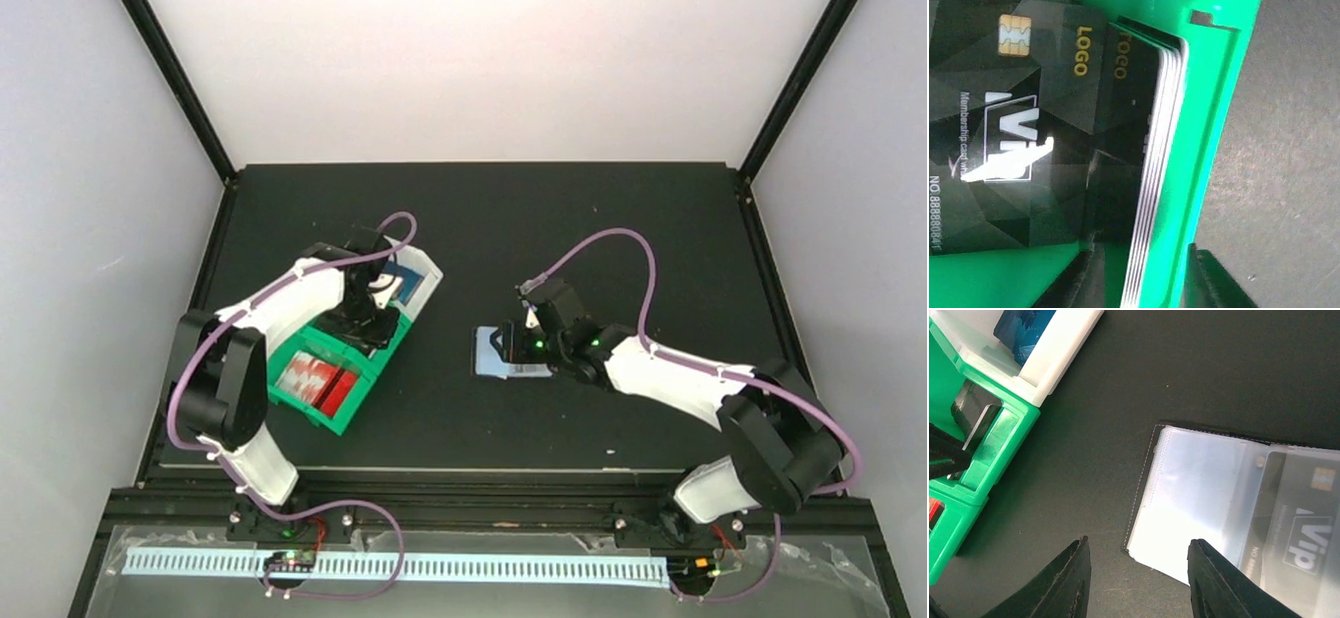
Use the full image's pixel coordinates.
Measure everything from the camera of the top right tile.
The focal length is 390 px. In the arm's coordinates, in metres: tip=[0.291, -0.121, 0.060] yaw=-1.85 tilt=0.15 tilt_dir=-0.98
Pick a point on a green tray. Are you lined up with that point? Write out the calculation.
Green tray: pixel (1220, 93)
Spot straight below the gripper: (1144, 268)
Gap right in the picture ~ 0.021 m
Gap up in the picture ~ 0.040 m
Picture right, in the arm's axes = (cos(yaw), sin(yaw)) = (cos(-1.85), sin(-1.85)) = (-0.276, -0.961)
Picture up, in the arm's axes = (-sin(yaw), cos(yaw)) = (0.961, -0.276)
Move = gap right * picture right + gap up * picture up = 0.021 * (-0.276, -0.961) + 0.040 * (0.961, -0.276) = (0.033, -0.031) m
New position = tip + move = (0.291, -0.121) + (0.033, -0.031) = (0.324, -0.152) m
Length of the move = sqrt(0.033**2 + (-0.031)**2) = 0.045 m
Lined up (within 0.02 m)? 0.045 >= 0.02, so no
